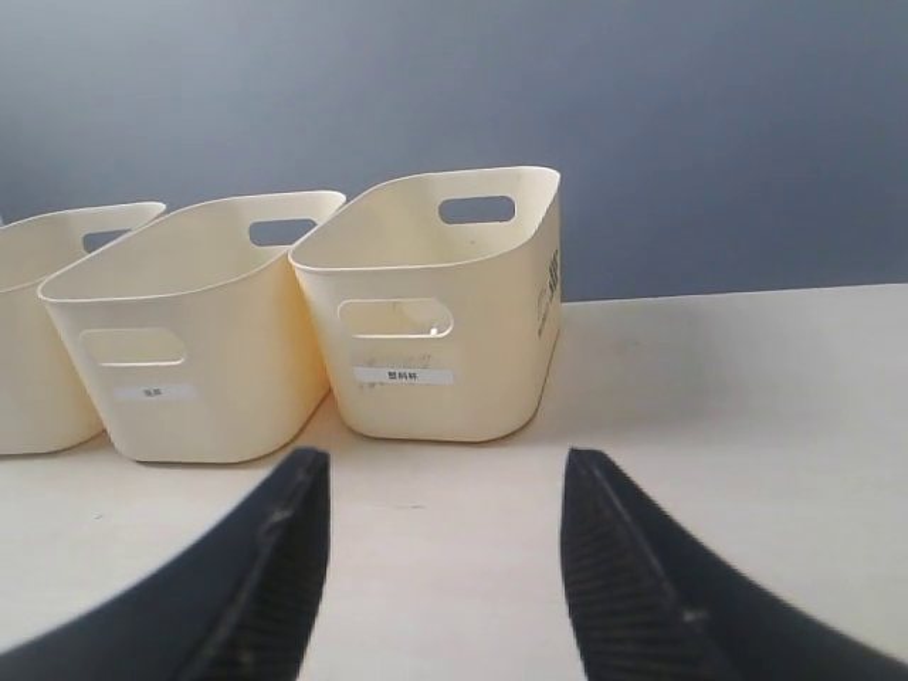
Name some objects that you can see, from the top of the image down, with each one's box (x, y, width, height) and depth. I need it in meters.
1. cream plastic basket: [291, 167, 269, 274], 0.443 m
2. cream plastic basket: [40, 192, 305, 271], 0.456 m
3. cream plastic basket: [0, 203, 165, 252], 0.545 m

